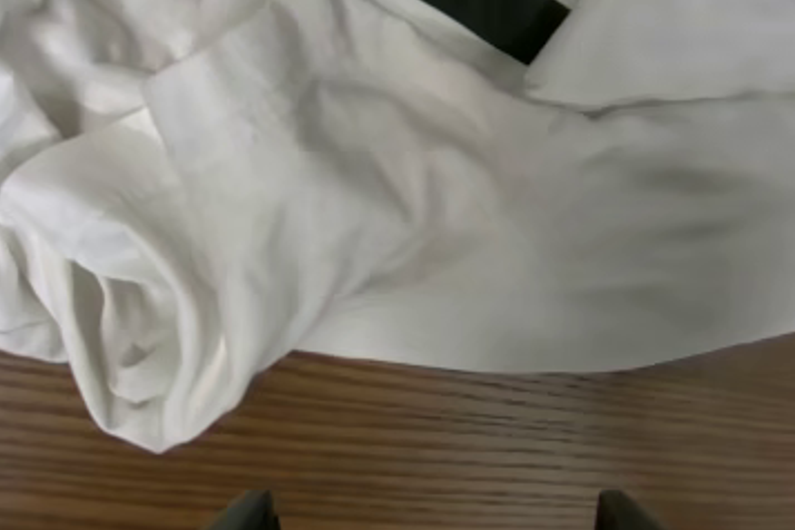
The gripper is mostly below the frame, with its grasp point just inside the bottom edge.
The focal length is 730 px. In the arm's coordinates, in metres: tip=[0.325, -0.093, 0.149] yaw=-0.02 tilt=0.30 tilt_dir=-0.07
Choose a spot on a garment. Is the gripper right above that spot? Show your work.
Garment: at (526, 134)
Spot straight below the gripper: (316, 218)
Offset right in the picture ≈ 0.071 m
Offset up in the picture ≈ 0.007 m
Picture right, in the arm's axes = (cos(yaw), sin(yaw)) = (cos(-0.02), sin(-0.02)) = (1.000, -0.020)
Picture up, in the arm's axes = (-sin(yaw), cos(yaw)) = (0.020, 1.000)
Move = offset right · picture right + offset up · picture up = 0.071 · (1.000, -0.020) + 0.007 · (0.020, 1.000) = (0.071, 0.006) m
Target = tip + move = (0.325, -0.093) + (0.071, 0.006) = (0.396, -0.087) m
Length of the move = √(0.071² + 0.006²) = 0.071 m
Lined up (within 0.02 m)? 0.071 ≥ 0.02, so no
